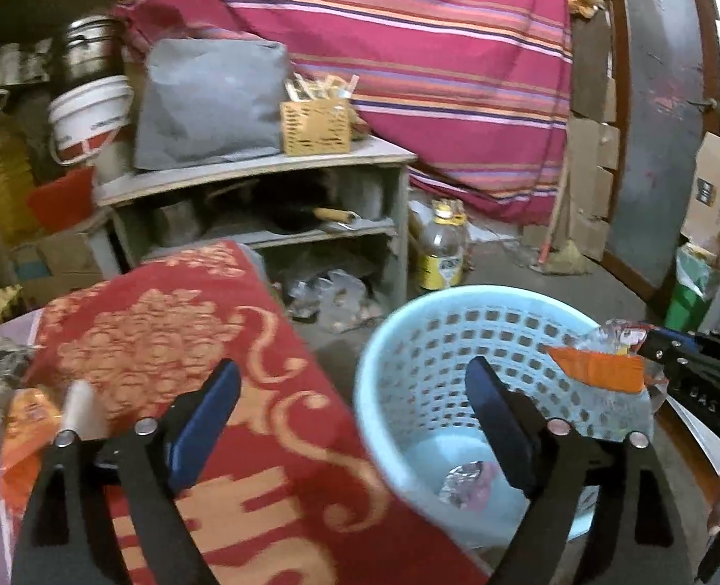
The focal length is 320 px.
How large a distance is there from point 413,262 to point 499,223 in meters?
0.580

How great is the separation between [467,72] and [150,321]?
1176 mm

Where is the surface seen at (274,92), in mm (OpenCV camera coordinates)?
(-197, -463, 614)

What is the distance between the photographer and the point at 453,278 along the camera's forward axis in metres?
1.084

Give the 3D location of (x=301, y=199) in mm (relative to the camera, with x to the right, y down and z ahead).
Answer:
(-149, -237, 785)

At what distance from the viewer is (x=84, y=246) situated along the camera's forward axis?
489 millimetres

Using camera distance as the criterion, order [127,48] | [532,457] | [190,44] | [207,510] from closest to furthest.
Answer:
[532,457] → [207,510] → [190,44] → [127,48]

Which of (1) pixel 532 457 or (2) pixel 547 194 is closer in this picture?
(1) pixel 532 457

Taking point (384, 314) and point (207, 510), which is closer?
point (207, 510)

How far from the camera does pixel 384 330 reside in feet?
0.830

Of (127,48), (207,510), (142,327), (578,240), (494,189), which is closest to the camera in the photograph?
(207,510)

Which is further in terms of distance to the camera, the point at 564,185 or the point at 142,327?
the point at 564,185

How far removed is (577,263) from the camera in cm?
123.3

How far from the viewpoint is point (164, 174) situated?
2.242ft

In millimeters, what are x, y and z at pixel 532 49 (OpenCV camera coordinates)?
(707, -962, 856)

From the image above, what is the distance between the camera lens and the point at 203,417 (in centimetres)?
8.1

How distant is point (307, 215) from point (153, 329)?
0.504 m

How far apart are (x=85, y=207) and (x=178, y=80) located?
1.300 feet

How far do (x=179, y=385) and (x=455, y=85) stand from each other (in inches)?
45.55

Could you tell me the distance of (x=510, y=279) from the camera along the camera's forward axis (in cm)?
123.2

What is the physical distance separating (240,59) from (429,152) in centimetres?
71.5

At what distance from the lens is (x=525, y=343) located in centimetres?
31.3

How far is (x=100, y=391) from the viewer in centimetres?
21.1
